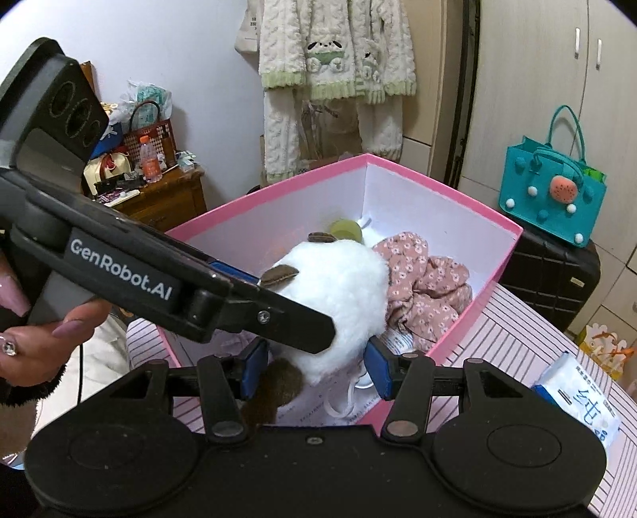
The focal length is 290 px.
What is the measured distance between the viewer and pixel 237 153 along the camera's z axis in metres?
1.403

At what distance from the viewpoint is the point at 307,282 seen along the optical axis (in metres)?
0.136

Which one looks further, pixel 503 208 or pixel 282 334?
pixel 503 208

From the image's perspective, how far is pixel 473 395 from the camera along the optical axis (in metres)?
0.065

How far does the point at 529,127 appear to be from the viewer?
639 millimetres

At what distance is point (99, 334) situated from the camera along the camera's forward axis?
0.564 metres

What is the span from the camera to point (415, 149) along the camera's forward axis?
110.6 centimetres

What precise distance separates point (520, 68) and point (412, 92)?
410 mm

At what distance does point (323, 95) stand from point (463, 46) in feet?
1.445

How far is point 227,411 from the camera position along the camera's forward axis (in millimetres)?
63

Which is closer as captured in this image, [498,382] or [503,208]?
[498,382]

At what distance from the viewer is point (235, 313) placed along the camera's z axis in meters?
0.096

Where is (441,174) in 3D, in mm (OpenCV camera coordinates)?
(562, -451, 1166)

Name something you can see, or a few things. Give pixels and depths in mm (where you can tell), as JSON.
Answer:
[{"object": "tissue pack", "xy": [577, 399]}, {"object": "teal handbag", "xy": [553, 199], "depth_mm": 565}, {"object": "pink box", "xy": [428, 206], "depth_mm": 305}, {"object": "pink striped cloth", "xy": [498, 339], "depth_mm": 269}, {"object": "black suitcase", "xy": [550, 275], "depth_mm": 635}]

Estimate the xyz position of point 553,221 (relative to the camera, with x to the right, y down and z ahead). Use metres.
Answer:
(0.642, -0.149, 0.595)

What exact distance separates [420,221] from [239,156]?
1.333 metres

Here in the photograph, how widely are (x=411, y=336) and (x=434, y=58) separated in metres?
1.083

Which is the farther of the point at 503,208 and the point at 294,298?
the point at 503,208
